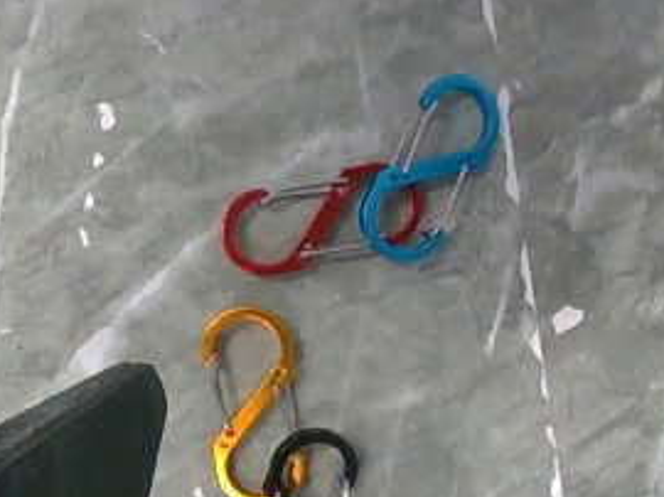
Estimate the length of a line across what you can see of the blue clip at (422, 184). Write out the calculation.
Real size: about 5.2 cm
Edge pixels: (383, 255), (480, 81)
Size in the image = sqrt((480 - 383)^2 + (255 - 81)^2) = 199 px
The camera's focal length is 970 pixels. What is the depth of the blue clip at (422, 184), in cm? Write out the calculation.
Depth = focal length * real size / size in the image = 970 * 5.2 / 199 = 25.3 cm
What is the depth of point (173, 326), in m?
0.24
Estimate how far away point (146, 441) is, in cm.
15.0
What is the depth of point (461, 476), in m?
0.25
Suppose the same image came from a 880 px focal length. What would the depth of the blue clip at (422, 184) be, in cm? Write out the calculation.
Depth = focal length * real size / size in the image = 880 * 5.2 / 199 = 23.0 cm
